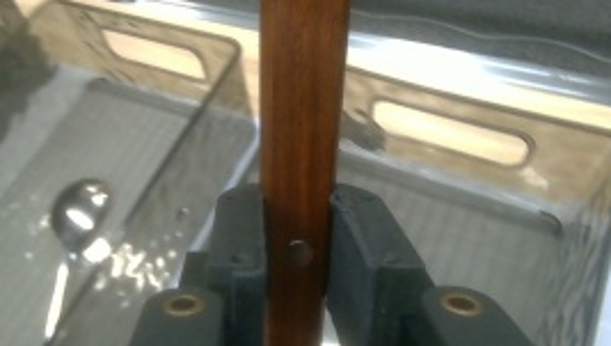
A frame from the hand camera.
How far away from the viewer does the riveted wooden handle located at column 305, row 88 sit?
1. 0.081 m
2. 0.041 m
1
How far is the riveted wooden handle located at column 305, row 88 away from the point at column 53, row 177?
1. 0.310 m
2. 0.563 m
1
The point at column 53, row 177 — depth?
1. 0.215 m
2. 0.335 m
2
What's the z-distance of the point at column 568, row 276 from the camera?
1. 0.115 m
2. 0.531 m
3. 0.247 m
3
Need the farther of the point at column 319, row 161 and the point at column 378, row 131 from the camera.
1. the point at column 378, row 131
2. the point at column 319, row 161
1
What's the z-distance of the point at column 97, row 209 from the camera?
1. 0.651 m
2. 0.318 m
2
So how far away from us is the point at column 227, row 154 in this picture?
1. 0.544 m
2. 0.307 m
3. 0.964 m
2
